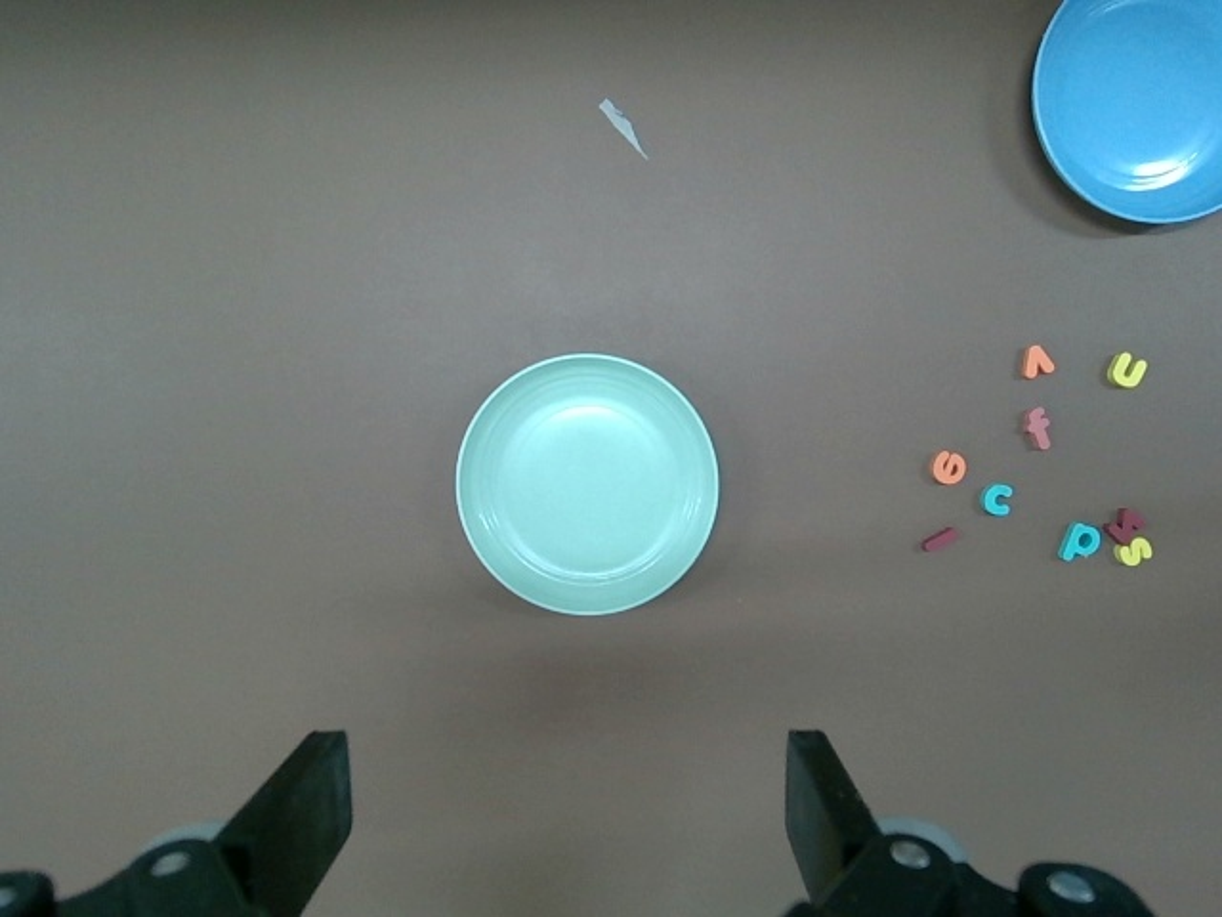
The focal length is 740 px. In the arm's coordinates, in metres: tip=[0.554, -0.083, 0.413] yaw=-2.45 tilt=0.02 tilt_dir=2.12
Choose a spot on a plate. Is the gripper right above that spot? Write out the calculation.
Plate: pixel (587, 459)
Spot straight below the gripper: (605, 488)
Gap right in the image ~ -0.014 m
Gap up in the image ~ 0.023 m
Image right, in the arm's axes = (cos(yaw), sin(yaw)) = (cos(-2.45), sin(-2.45)) = (-0.770, -0.638)
Image up, in the arm's axes = (-sin(yaw), cos(yaw)) = (0.638, -0.770)
Move = gap right * image right + gap up * image up = -0.014 * (-0.770, -0.638) + 0.023 * (0.638, -0.770) = (0.025, -0.009) m
Target = tip + move = (0.554, -0.083) + (0.025, -0.009) = (0.579, -0.092) m
Distance to move = sqrt(0.025**2 + (-0.009)**2) = 0.027 m
Lined up (within 0.02 m)? 0.027 >= 0.02, so no
